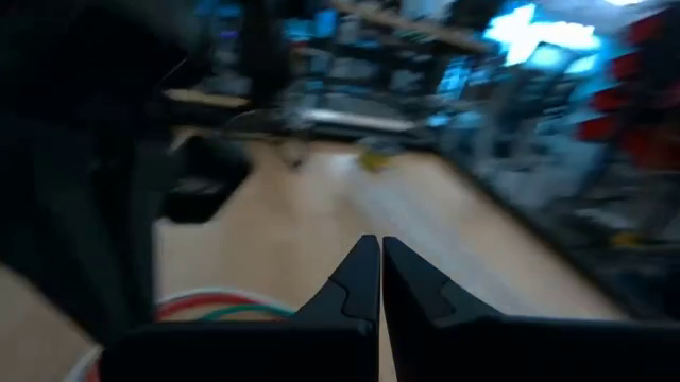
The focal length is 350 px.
By my estimate, the spot at x=541, y=293 is 419 millimeters from the camera.
Taking depth into account, the spot at x=34, y=279 and the spot at x=385, y=174 are 517 millimeters apart.
By my estimate, the spot at x=488, y=148 is 2015 millimeters from the camera.
From where the picture was taken, the spot at x=34, y=279 is about 129 millimeters away.
The camera sees the spot at x=55, y=258 at a depth of 127 millimeters.
The camera depth at the spot at x=385, y=174 is 607 millimeters.
